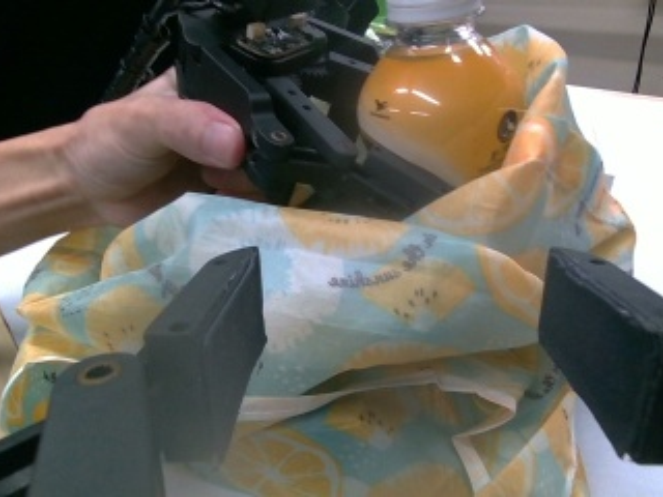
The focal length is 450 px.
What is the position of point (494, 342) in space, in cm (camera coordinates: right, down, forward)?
(4.3, 2.5, 11.5)

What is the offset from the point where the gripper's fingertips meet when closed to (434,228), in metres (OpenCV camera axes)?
(0.010, -0.011, 0.002)

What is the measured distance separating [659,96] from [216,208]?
1.58 metres

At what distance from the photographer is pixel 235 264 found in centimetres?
9.2

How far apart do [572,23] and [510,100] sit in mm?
1509

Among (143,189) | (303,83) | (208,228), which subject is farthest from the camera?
(143,189)

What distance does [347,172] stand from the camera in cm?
15.1

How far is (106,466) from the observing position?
1.95 inches

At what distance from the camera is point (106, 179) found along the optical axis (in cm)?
20.9

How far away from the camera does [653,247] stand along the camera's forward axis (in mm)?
249

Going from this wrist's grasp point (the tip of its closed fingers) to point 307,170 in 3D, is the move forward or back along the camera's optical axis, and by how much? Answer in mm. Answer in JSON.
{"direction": "forward", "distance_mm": 41}

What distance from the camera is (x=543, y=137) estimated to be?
11.6cm

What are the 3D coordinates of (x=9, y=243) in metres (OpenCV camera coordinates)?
(-0.166, -0.003, 0.243)

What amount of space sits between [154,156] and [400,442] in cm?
14.7

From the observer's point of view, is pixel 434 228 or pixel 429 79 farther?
pixel 429 79

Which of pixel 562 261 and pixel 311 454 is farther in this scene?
pixel 311 454

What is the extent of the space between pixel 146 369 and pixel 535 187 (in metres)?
0.09

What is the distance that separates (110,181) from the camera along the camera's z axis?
20.9cm

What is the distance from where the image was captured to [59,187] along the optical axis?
22.3cm

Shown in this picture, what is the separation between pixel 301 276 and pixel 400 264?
0.03 meters

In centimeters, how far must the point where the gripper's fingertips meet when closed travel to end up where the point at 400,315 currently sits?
1.8

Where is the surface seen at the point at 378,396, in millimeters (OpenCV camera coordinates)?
(16, 50, 150)

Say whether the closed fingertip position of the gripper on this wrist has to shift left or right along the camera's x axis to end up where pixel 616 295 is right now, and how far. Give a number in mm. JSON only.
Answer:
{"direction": "right", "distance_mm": 32}

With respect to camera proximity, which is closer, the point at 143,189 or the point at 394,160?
the point at 394,160

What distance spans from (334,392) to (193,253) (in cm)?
5.7

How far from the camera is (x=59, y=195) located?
0.23m

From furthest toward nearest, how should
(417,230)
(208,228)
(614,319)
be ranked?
(208,228) > (417,230) > (614,319)
